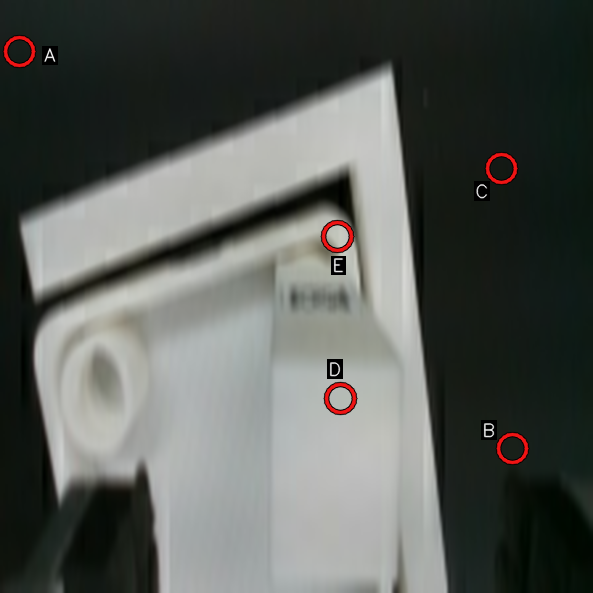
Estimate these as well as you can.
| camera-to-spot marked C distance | 22.1 cm. |
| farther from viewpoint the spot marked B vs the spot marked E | The spot marked B. |
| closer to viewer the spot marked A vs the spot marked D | The spot marked D. |
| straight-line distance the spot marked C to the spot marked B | 8.8 cm. |
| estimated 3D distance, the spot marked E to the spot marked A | 16.5 cm. |
